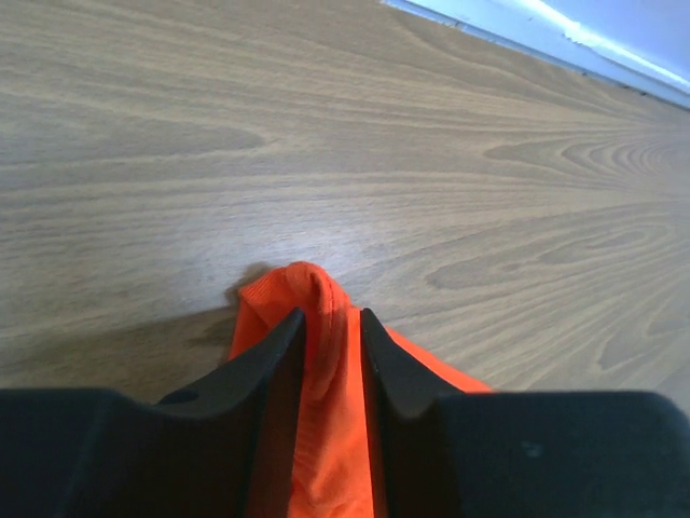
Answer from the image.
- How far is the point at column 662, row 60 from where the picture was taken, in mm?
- 442 millimeters, roughly.
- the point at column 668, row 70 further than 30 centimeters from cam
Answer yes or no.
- yes
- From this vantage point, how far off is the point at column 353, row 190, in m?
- 0.19 meters or so.
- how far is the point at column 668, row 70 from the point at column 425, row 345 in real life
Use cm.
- ~48 centimeters
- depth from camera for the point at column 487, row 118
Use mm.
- 258 millimeters, roughly.
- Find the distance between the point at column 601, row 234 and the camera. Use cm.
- About 35 centimeters from the camera.
